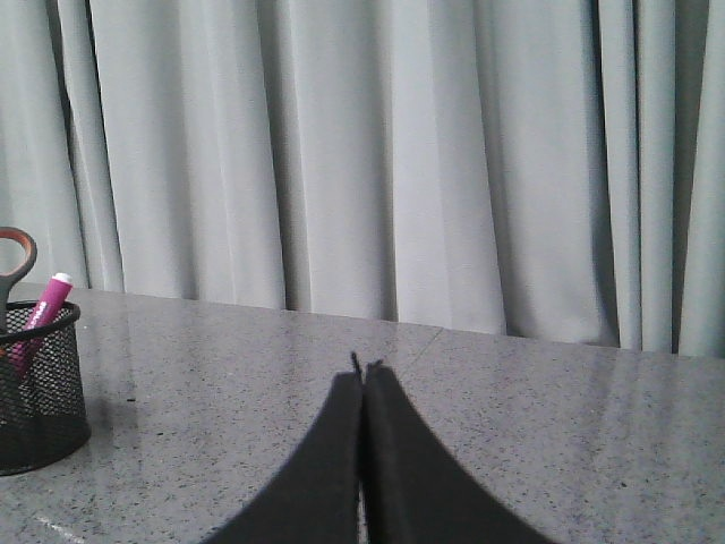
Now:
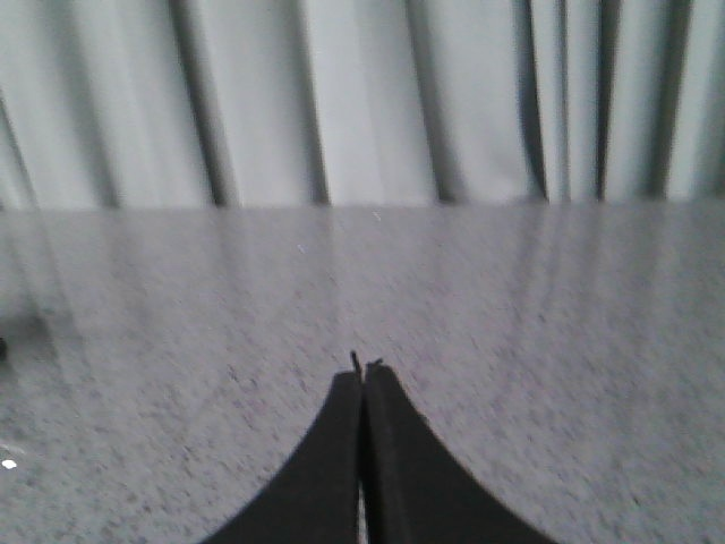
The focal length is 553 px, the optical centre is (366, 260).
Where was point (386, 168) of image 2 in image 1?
[457, 293]
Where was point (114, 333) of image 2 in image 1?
[187, 430]
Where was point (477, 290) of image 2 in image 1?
[549, 435]
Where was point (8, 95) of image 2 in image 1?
[119, 189]
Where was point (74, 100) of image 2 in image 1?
[176, 199]
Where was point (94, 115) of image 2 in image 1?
[191, 213]
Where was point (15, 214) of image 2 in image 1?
[101, 294]
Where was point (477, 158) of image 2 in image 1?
[548, 293]
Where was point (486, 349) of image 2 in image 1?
[561, 504]
